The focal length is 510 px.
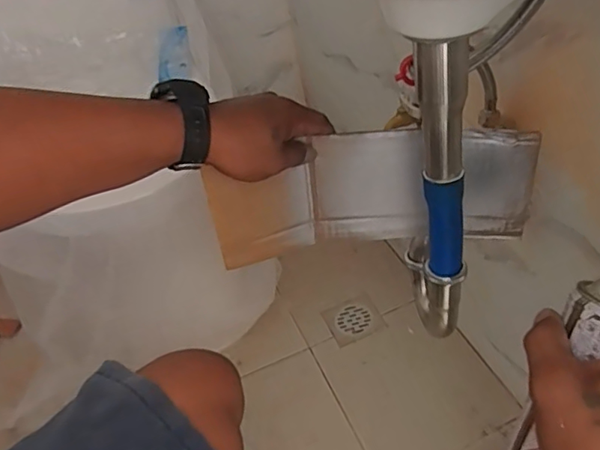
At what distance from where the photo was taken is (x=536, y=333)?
289 millimetres

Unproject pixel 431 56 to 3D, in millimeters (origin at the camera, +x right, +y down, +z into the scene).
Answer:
(92, -118, 357)

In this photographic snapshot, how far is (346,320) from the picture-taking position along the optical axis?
99.9 centimetres

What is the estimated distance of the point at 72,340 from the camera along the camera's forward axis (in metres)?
0.912

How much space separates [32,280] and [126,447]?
463mm

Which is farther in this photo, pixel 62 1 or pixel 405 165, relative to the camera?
pixel 62 1

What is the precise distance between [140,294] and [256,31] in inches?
27.09

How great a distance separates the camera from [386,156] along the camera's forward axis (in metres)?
0.498

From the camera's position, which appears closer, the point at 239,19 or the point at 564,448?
the point at 564,448

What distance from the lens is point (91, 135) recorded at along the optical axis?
0.375 metres

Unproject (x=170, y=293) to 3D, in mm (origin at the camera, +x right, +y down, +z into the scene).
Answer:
(-208, 112, 862)

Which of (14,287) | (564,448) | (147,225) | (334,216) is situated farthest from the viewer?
(14,287)

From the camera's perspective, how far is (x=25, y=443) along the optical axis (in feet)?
1.589

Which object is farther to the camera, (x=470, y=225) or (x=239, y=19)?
(x=239, y=19)

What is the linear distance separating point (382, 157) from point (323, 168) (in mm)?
60

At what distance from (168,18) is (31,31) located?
229 millimetres

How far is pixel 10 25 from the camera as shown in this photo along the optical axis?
946 mm

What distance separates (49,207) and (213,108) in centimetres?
14.4

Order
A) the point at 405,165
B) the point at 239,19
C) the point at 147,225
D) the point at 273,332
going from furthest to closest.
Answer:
1. the point at 239,19
2. the point at 273,332
3. the point at 147,225
4. the point at 405,165

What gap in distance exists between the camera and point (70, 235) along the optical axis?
2.317 ft

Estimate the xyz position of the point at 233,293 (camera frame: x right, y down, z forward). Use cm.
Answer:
(-11.2, 11.9, 89.4)

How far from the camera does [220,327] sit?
0.943 meters

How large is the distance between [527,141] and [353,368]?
1.896 feet
